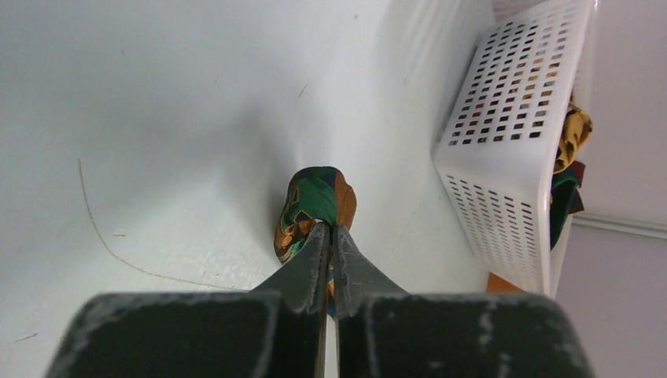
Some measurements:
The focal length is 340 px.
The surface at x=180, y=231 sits 14.1 cm from the camera.
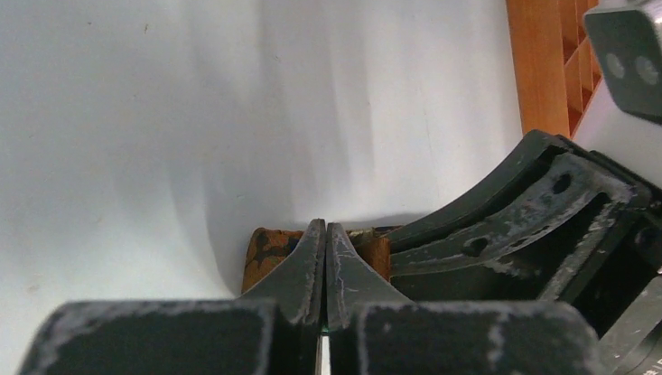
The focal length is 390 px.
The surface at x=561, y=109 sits 42.4 cm from the camera.
